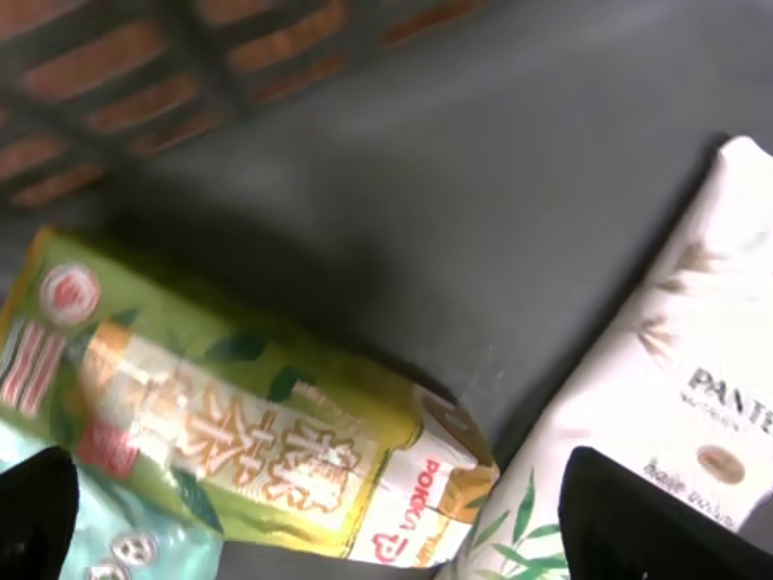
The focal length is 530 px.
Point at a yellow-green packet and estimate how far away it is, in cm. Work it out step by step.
Pixel: (260, 429)
Edge pixels: (4, 308), (467, 531)
Size in the image = √((467 − 4)² + (531 − 308)²) = 514 px
Real size ≈ 13.7 cm
Depth = focal length × real size ÷ size in the image = 530 × 13.7 ÷ 514 = 14.1 cm
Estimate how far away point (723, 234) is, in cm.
14.8
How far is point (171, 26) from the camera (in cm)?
9.5
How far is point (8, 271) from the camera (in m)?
0.170
